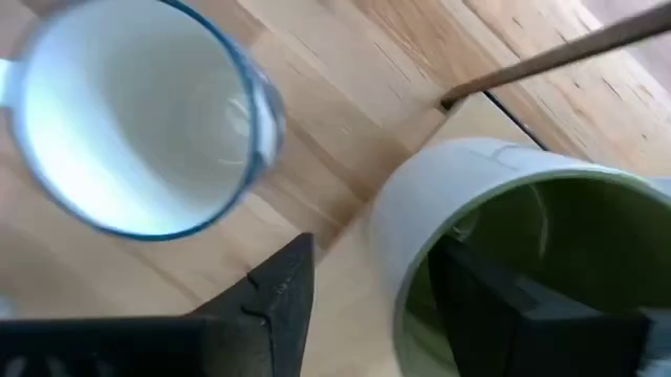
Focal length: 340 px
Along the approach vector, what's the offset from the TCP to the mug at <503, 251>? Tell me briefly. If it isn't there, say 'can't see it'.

5.1 cm more.

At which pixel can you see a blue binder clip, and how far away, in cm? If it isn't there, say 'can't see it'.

can't see it

